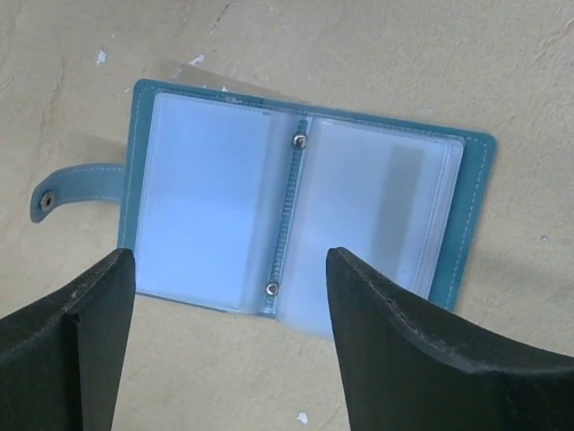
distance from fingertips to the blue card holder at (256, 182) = 7.9 cm
